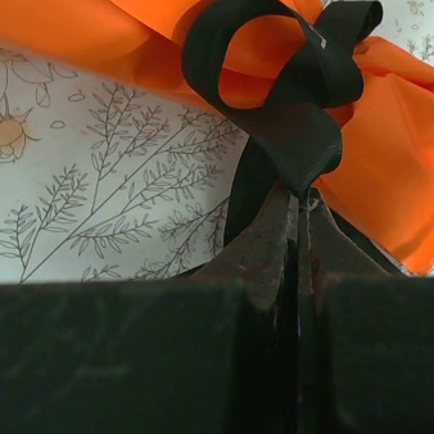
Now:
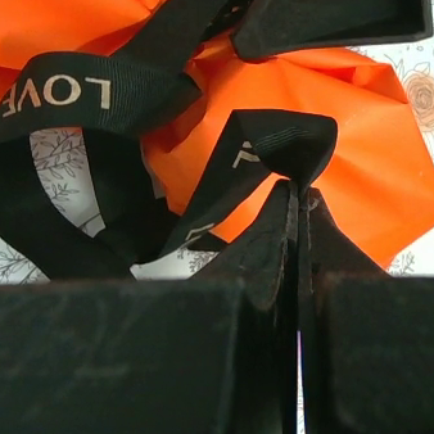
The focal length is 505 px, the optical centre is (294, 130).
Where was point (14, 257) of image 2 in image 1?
[179, 222]
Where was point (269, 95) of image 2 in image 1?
[389, 102]
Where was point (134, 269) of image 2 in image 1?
hidden
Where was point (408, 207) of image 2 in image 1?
out of view
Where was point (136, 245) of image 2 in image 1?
hidden
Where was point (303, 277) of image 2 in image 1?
on the gripper
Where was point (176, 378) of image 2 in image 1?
on the gripper
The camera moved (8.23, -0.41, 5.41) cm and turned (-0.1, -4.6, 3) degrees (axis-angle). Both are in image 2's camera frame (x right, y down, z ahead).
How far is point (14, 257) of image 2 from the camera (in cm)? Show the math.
Same point in image 1: (179, 222)
Lens distortion: small
Without the rotation = (179, 222) rotated by (0.1, 4.6, -3) degrees = (226, 225)
Parallax in x = 226 − 14 = 212 px
Pixels from centre = 226 − 294 = -68 px
Depth = (focal length × move right − pixels from centre × move ahead) / parallax = (505 × 8.23 − (-68) × 5.41) / 212 = (4156.15 − (-367.88)) / 212 = 4524.03 / 212 = 21.3 cm
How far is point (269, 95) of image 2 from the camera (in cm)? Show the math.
Same point in image 1: (389, 102)
Lens distortion: small
Without the rotation = (389, 102) rotated by (0.1, 4.6, -3) degrees = (430, 94)
Parallax in x = 430 − 269 = 161 px
Pixels from centre = 430 − 294 = 136 px
Depth = (focal length × move right − pixels from centre × move ahead) / parallax = (505 × 8.23 − 136 × 5.41) / 161 = (4156.15 − 735.76) / 161 = 3420.39 / 161 = 21.2 cm
